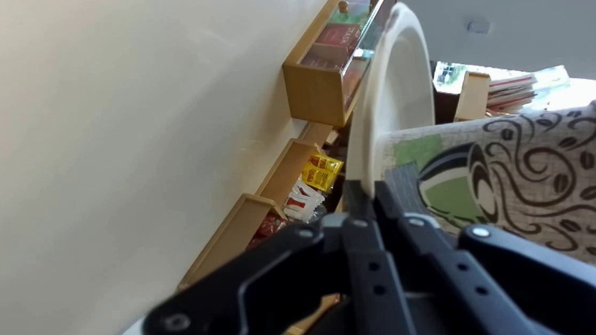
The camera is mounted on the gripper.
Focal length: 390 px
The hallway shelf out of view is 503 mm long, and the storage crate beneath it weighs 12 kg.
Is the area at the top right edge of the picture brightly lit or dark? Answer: Brightly lit
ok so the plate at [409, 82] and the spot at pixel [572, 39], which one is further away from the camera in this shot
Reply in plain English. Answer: Ranking the plate at [409, 82] and the spot at pixel [572, 39] by depth, the farther comes out as the spot at pixel [572, 39].
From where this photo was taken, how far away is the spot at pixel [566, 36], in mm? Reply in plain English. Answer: Looking through the camera, the spot at pixel [566, 36] is about 2327 millimeters away.
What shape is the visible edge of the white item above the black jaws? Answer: Curved
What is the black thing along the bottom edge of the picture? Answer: A gripper
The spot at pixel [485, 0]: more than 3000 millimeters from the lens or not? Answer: no
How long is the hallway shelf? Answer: 503 mm
